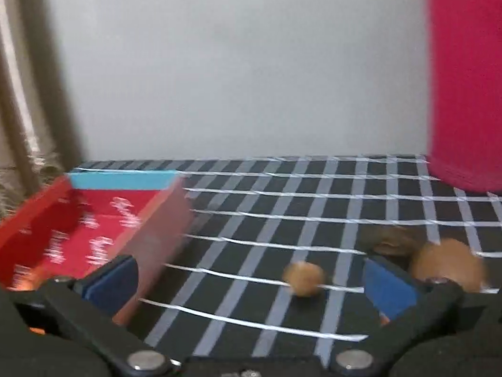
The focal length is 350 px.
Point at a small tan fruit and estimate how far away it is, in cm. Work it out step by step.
Location: (304, 278)
Opposite edges: (290, 289), (320, 266)
Size in pixels = sqrt((320 - 290)^2 + (289 - 266)^2) = 38 px
True size: about 2.8 cm
Distance from the camera = focal length * true size / size in pixels = 350 * 2.8 / 38 = 25.8 cm
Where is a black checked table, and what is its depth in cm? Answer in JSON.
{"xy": [307, 204], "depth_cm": 37.5}
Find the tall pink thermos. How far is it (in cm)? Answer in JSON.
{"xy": [480, 24], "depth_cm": 26.8}
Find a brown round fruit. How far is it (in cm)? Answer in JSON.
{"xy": [447, 263], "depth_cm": 19.7}
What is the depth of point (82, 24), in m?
0.559
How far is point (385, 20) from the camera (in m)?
0.405
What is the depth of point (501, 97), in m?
0.286
